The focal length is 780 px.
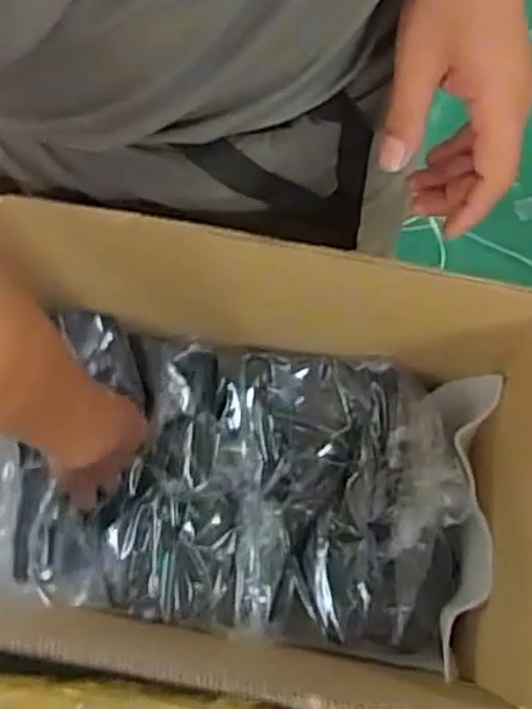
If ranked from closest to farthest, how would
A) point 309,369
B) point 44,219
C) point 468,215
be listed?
point 468,215
point 44,219
point 309,369

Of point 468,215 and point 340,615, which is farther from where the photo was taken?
point 340,615

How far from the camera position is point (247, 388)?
0.746 meters

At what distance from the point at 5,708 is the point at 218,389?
314 millimetres

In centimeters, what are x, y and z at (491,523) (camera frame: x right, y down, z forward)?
(18.5, 13.4, 66.1)

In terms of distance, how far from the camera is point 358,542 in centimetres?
69.9

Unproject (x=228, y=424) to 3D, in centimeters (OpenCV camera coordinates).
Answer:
(-3.4, 6.1, 73.6)

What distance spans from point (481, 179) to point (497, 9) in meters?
0.090

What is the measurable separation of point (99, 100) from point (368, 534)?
1.549ft

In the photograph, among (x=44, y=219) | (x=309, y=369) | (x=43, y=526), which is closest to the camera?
(x=44, y=219)

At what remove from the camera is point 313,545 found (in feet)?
2.377

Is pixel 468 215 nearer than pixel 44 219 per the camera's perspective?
Yes

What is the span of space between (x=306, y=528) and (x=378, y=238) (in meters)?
0.269

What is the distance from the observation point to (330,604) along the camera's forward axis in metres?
0.695

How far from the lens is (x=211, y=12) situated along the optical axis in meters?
0.324

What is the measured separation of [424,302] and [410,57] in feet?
1.139

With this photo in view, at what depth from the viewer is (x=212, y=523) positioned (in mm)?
741

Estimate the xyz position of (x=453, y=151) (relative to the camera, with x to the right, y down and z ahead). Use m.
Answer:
(0.117, -0.127, 0.470)

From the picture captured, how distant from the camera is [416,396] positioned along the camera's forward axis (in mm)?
742

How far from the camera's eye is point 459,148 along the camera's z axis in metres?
0.469

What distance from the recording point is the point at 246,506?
0.731 meters

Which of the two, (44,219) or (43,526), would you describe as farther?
(43,526)

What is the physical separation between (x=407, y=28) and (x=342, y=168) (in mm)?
180
